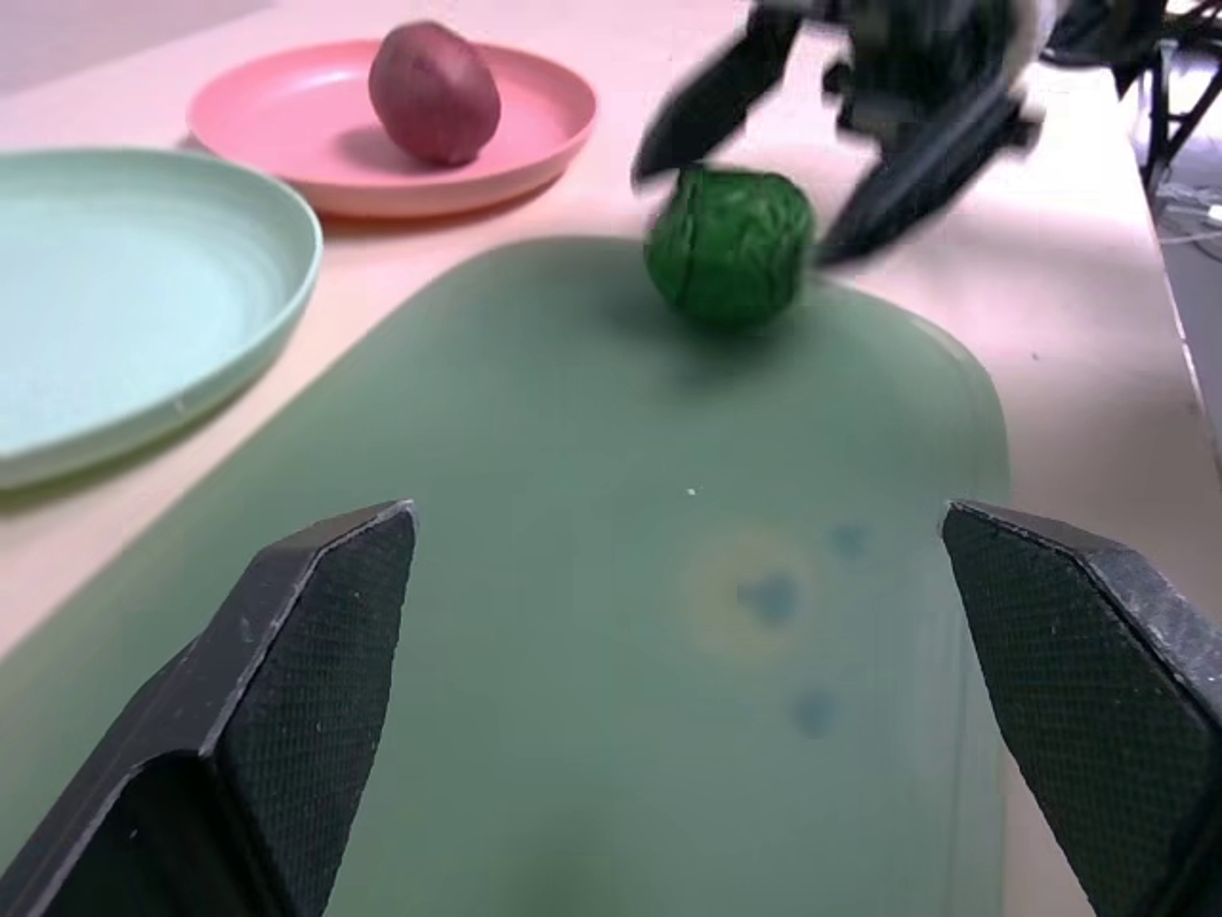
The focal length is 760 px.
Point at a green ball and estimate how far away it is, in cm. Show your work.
Location: (728, 247)
Edge pixels: (705, 323), (751, 173)
Apparent size = √((751 - 705)² + (323 - 173)²) = 157 px
Actual size ≈ 5.0 cm
Depth = focal length × actual size / apparent size = 760 × 5.0 / 157 = 24.2 cm
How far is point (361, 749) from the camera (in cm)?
8.0
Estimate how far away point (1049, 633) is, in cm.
7.7
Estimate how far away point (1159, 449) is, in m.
0.244
